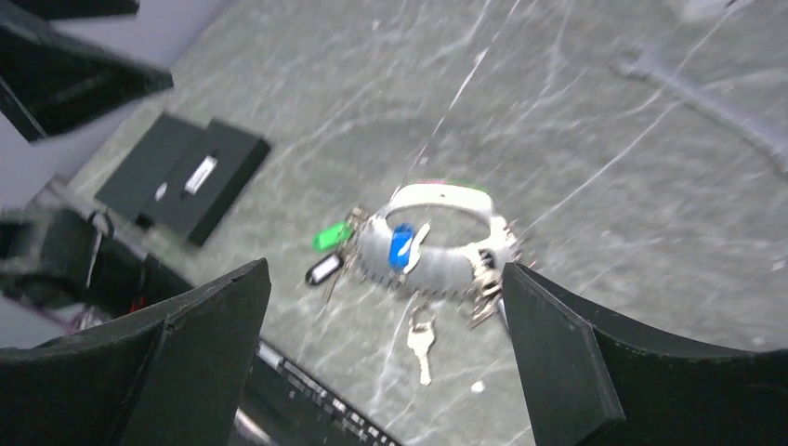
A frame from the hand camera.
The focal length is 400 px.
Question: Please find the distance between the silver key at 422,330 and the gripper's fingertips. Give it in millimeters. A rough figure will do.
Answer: 245mm

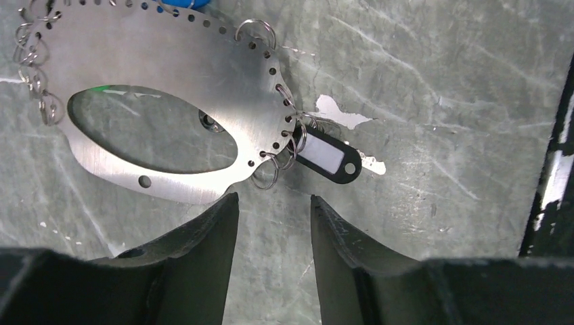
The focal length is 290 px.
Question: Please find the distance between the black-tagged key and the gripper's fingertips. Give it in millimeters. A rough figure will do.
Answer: 40mm

